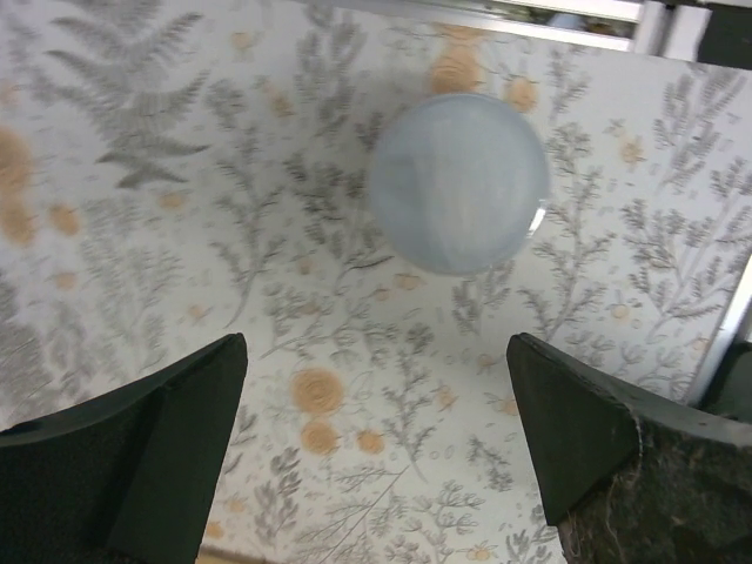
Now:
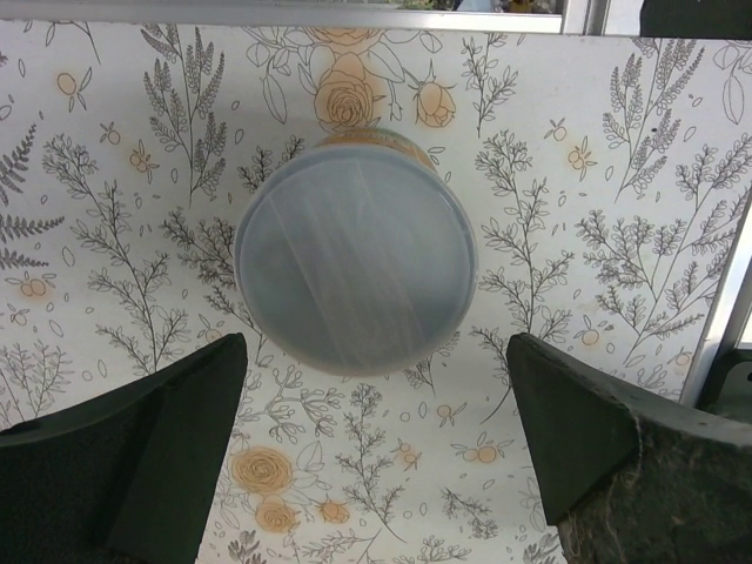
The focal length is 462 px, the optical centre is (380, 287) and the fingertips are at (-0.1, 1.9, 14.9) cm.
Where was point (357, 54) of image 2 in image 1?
[468, 47]
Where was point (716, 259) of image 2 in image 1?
[738, 256]
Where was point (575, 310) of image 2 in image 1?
[610, 284]
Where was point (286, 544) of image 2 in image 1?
[322, 467]
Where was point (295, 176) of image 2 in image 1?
[432, 109]
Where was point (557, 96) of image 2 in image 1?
[619, 101]
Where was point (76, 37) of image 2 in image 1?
[256, 7]
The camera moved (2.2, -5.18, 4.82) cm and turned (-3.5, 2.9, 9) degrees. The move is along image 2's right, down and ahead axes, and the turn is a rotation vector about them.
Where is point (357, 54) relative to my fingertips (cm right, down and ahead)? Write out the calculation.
In image 1: (468, 47)
Lens distortion: small
Corrected for the turn = (468, 47) rotated by (3.5, -2.9, -9) degrees = (405, 2)
Parallax in y = 2 - 54 = -52 px
Pixels from centre = 2 - 287 = -285 px
Depth = (focal length * move down - pixels from centre * move ahead) / parallax = (462 * (-5.18) - (-285) * 4.82) / (-52) = (-2393.16 - (-1373.7)) / (-52) = -1019.46 / (-52) = 19.6 cm
Right of the camera = (x - centre x) * depth / focal length = (357 - 380) * 19.6 / 462 = -1.0 cm
Down from the camera = (y - centre y) * depth / focal length = (54 - 287) * 19.6 / 462 = -9.9 cm
From the fingertips = (right, down, depth) - fingertips = (-1.0, -9.9, 19.6) - (-0.1, 1.9, 14.9) = (-0.9, -11.8, 4.7) cm
If I closed now, would that point be between the fingertips? no
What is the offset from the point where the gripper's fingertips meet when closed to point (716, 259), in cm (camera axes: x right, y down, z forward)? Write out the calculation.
In image 1: (738, 256)
Lens distortion: small
Corrected for the turn = (738, 256) rotated by (3.5, -2.9, -9) degrees = (694, 177)
Parallax in y = 177 - 259 = -82 px
Pixels from centre = 177 - 287 = -110 px
Depth = (focal length * move down - pixels from centre * move ahead) / parallax = (462 * (-5.18) - (-110) * 4.82) / (-82) = (-2393.16 - (-530.2)) / (-82) = -1862.96 / (-82) = 22.7 cm
Right of the camera ≈ 16.8 cm
Down from the camera ≈ -1.4 cm
From the fingertips = (right, down, depth) - fingertips = (16.8, -1.4, 22.7) - (-0.1, 1.9, 14.9) = (16.9, -3.3, 7.8) cm
If I closed now, would that point be between the fingertips? no
